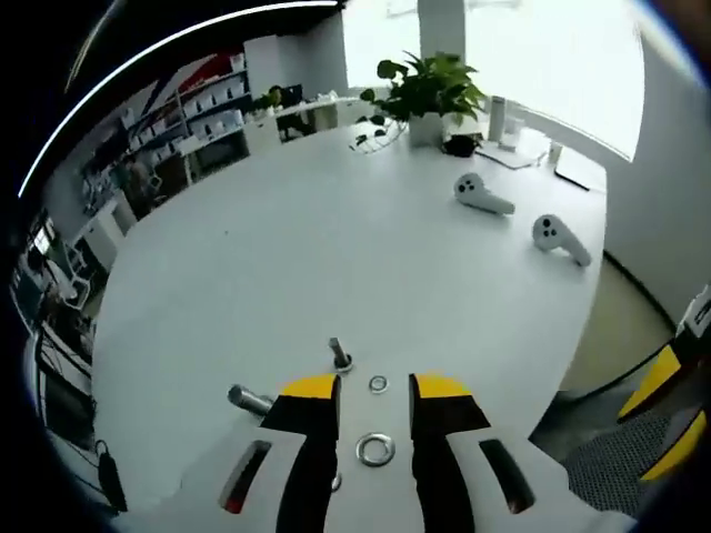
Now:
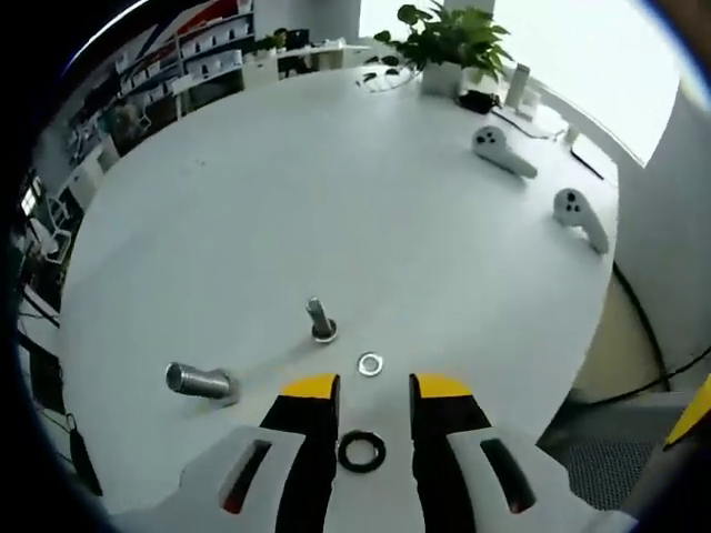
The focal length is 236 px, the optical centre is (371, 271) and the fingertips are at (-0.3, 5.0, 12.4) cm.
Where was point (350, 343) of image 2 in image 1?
[364, 370]
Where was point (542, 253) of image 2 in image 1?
[523, 279]
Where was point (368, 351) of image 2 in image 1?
[377, 375]
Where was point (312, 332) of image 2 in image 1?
[334, 363]
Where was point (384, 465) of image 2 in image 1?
[393, 461]
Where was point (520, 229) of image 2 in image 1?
[501, 262]
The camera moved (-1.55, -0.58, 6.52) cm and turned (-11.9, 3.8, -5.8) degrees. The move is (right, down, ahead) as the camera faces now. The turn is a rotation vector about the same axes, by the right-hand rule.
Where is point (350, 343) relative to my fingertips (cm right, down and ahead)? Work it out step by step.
In image 1: (364, 370)
Lens distortion: too large to triangulate
Estimated depth ≈ 18.0 cm
Right of the camera ≈ -1.6 cm
Down from the camera ≈ 5.7 cm
From the fingertips = (right, down, depth) - fingertips = (-1.6, 5.7, 18.0) - (-0.3, 5.0, 12.4) = (-1.3, 0.7, 5.6) cm
Is that point where the fingertips would close? no
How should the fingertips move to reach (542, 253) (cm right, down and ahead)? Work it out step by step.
In image 1: (523, 279)
Lens distortion: too large to triangulate
Estimated depth ≈ 24.3 cm
Right of the camera ≈ 21.9 cm
Down from the camera ≈ -2.2 cm
From the fingertips = (right, down, depth) - fingertips = (21.9, -2.2, 24.3) - (-0.3, 5.0, 12.4) = (22.2, -7.2, 11.9) cm
Is that point where the fingertips would close? no
